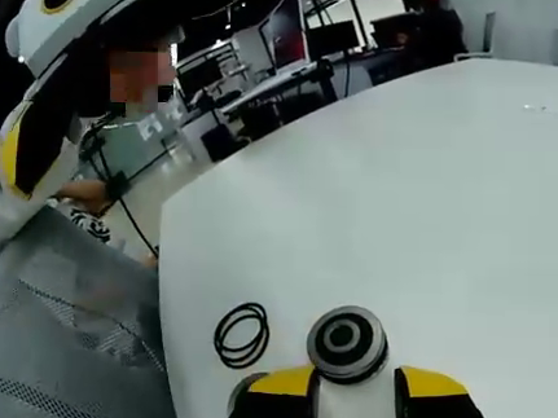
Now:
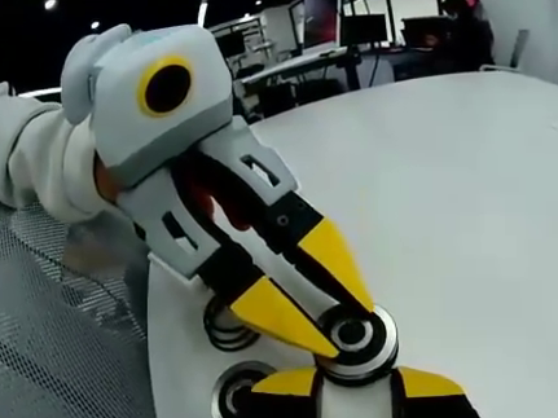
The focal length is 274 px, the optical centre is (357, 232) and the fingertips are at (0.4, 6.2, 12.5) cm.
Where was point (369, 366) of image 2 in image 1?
[359, 364]
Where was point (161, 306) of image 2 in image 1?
[173, 334]
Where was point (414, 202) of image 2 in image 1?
[397, 205]
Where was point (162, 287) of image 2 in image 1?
[172, 317]
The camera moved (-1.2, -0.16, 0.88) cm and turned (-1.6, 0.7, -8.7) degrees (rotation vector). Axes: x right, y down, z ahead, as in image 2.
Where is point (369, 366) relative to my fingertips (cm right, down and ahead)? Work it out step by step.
Match in image 1: (359, 364)
Lens distortion: too large to triangulate
Depth ≈ 11.0 cm
Right of the camera ≈ 0.5 cm
Down from the camera ≈ 5.9 cm
From the fingertips = (right, down, depth) − fingertips = (0.5, 5.9, 11.0) − (0.4, 6.2, 12.5) = (0.1, -0.3, -1.5) cm
Would closing now pinch that exact spot? yes
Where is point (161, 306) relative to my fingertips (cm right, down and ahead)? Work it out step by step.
Match in image 1: (173, 334)
Lens distortion: too large to triangulate
Depth ≈ 17.1 cm
Right of the camera ≈ -15.6 cm
Down from the camera ≈ 5.9 cm
From the fingertips = (right, down, depth) − fingertips = (-15.6, 5.9, 17.1) − (0.4, 6.2, 12.5) = (-16.0, -0.3, 4.6) cm
Would closing now pinch that exact spot? no
